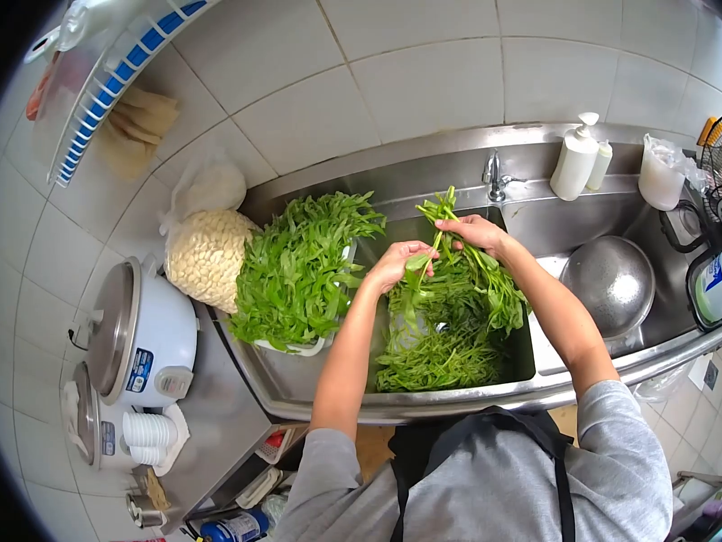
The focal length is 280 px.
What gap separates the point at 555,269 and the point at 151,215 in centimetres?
134.9

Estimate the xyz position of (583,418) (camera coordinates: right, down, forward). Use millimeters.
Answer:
(227, 154, 186)

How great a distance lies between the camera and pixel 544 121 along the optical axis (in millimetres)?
483

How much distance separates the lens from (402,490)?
0.691 feet

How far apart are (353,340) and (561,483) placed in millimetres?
313

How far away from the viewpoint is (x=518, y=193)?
2.117ft

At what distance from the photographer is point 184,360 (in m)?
0.645

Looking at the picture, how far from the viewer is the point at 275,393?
0.605 meters

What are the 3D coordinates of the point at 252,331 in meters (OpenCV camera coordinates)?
(-0.249, 0.134, 0.587)

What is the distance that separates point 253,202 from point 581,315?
32.85 inches

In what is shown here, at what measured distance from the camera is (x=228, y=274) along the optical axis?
25.66 inches

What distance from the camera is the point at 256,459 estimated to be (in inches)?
30.45

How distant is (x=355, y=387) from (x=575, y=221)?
0.853 m

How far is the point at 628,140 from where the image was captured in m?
0.403

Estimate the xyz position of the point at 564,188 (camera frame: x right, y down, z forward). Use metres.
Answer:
(0.509, -0.215, 0.541)

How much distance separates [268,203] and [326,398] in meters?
0.618

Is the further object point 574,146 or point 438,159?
point 438,159

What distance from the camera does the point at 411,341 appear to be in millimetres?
928

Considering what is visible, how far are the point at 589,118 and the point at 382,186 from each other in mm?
568

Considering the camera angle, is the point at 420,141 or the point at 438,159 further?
the point at 438,159
